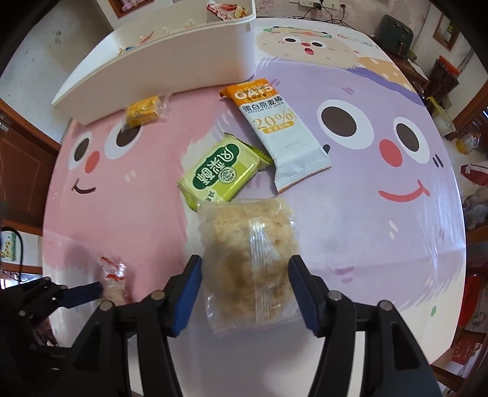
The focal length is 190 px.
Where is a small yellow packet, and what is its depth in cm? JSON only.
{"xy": [143, 112], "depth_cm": 16.8}
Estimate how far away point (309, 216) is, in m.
0.141
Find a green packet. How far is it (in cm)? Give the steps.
Pixel: (221, 173)
Edges: (186, 203), (251, 146)
Apparent span = sqrt((251 - 186)^2 + (203 - 146)^2) = 86 px
True span ≈ 6.8 cm
Distance from the camera = focal length * true span / apparent span = 190 * 6.8 / 86 = 15.0 cm
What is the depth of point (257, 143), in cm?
15.9
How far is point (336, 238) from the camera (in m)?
0.134
